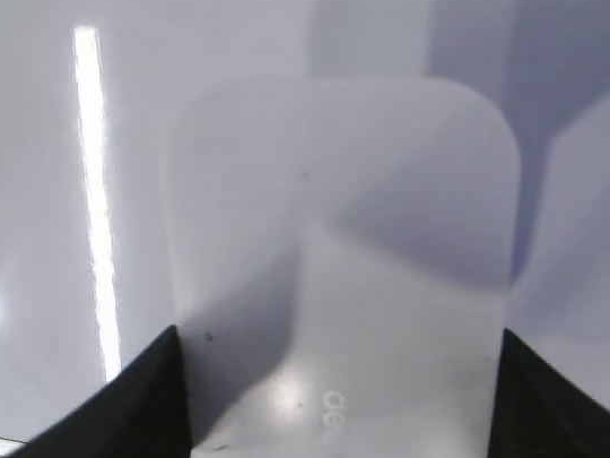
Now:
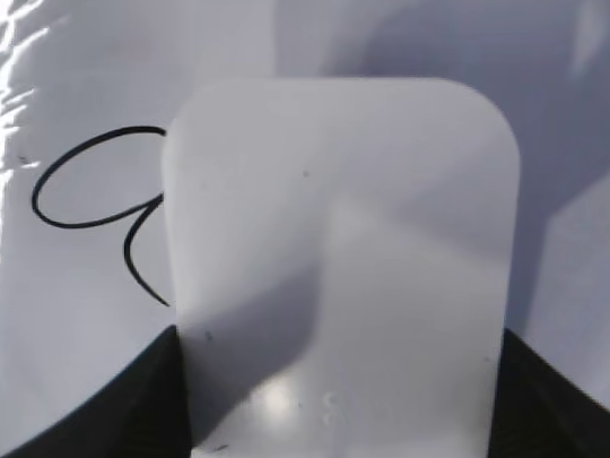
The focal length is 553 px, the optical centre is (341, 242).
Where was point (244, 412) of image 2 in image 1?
moved
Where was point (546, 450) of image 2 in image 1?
on the gripper
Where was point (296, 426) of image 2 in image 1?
moved
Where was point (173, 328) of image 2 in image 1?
on the gripper
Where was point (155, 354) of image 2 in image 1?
on the gripper
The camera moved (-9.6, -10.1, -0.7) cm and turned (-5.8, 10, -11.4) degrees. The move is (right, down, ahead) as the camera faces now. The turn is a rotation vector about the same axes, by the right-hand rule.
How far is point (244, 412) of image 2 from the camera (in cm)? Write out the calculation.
In image 1: it moved, so can't triangulate
Depth by eye ≈ 11.3 cm
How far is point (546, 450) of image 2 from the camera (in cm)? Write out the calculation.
In image 1: it moves with the camera, so can't triangulate
Depth by eye ≈ 8.0 cm
